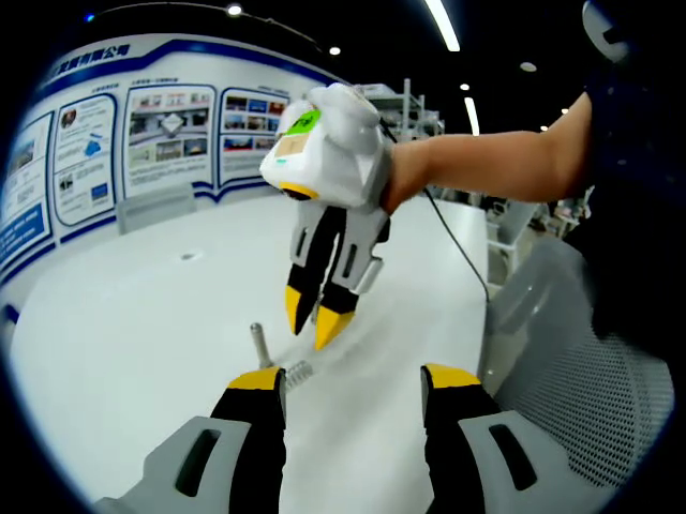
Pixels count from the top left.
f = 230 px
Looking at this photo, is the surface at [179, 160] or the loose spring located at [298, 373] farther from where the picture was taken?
the surface at [179, 160]

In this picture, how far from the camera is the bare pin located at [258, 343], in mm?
191 mm

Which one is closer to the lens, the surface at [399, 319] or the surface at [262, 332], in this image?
the surface at [262, 332]

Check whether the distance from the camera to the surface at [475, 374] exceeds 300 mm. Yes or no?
no

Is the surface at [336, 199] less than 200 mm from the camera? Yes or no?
yes

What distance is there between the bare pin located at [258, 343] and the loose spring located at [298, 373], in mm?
53 mm

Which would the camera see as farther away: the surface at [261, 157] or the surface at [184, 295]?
the surface at [261, 157]

